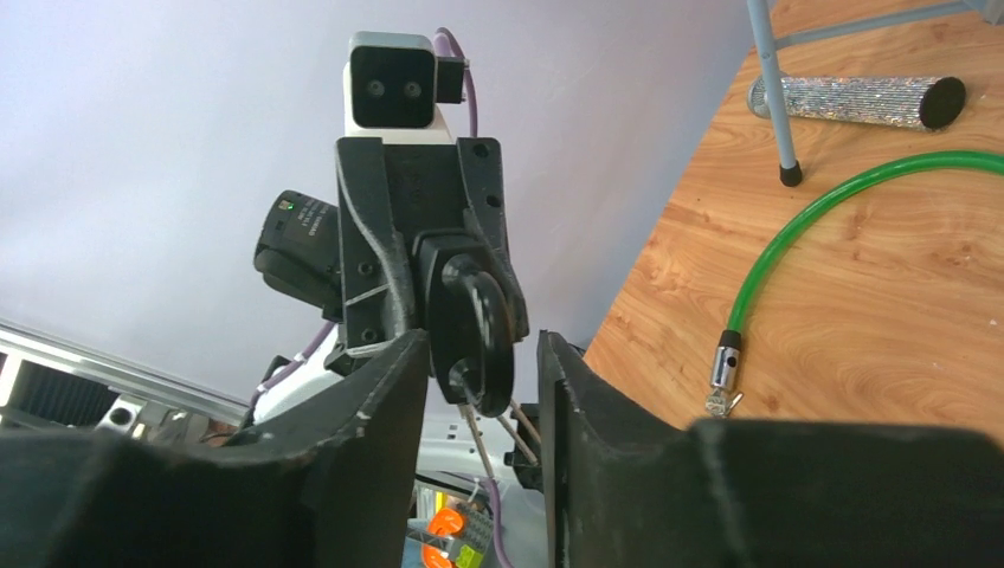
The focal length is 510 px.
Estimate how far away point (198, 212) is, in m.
0.696
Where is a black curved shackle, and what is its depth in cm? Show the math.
Pixel: (482, 372)
Edge pixels: (473, 258), (486, 415)
Size in pixels = √((486 - 473)² + (415 - 258)²) = 158 px
Physical size ≈ 4.9 cm
Distance = focal length · physical size / size in pixels = 510 · 4.9 / 158 = 15.8 cm
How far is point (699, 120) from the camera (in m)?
0.762
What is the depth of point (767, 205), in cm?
54.3
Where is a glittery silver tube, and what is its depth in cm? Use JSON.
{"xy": [914, 103], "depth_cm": 38.7}
